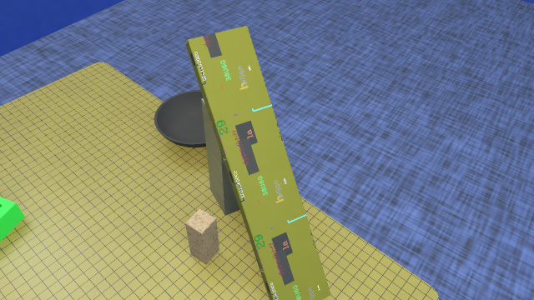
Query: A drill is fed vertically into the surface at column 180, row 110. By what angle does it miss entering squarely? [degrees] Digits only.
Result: 43
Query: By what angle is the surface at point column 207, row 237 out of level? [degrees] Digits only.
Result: 90
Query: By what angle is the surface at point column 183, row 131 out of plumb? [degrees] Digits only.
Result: 90
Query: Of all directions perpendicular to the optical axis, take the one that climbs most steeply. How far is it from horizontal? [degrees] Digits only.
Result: 45
